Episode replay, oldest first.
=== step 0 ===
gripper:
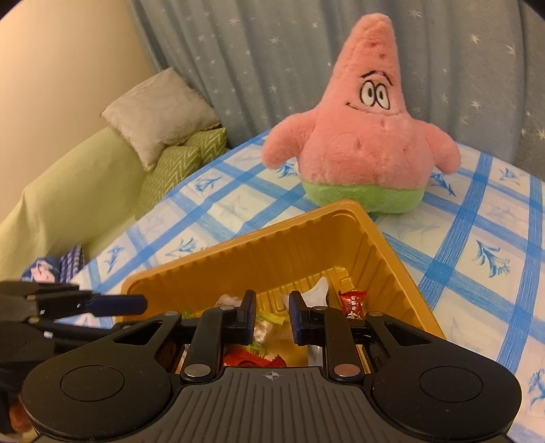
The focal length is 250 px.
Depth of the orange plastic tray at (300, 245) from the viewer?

253 mm.

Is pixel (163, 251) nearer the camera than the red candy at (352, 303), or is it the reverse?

The red candy at (352, 303).

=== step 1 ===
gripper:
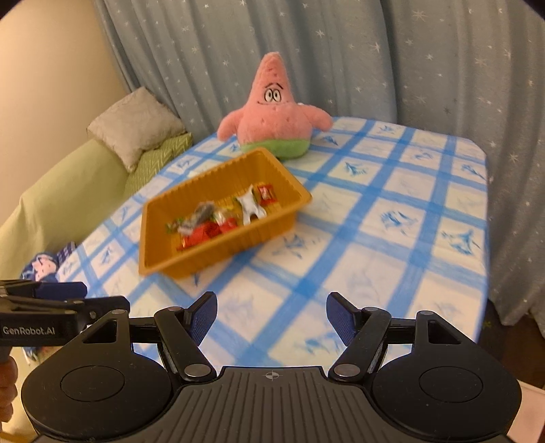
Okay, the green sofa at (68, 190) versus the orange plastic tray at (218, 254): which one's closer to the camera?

The orange plastic tray.

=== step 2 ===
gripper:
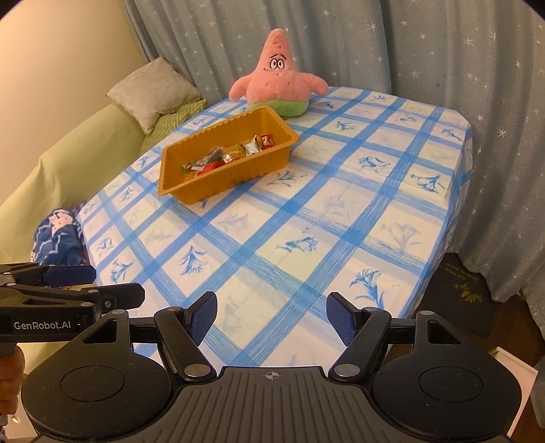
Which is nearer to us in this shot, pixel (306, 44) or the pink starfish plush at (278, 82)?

The pink starfish plush at (278, 82).

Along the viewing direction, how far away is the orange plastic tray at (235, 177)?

461 mm.

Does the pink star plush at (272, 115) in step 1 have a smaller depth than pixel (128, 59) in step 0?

Yes.

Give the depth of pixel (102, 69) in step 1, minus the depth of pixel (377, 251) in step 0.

908 mm.

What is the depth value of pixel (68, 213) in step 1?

1046 mm.

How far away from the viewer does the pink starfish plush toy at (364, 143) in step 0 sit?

225 mm.

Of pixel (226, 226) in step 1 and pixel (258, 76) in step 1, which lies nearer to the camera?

Pixel (226, 226) in step 1.

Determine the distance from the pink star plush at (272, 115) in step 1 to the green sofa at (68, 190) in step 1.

1220 mm.

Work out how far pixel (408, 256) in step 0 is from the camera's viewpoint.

256 mm.

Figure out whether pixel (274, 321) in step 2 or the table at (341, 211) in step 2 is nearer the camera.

Pixel (274, 321) in step 2.

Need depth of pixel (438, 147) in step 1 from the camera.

480 mm.

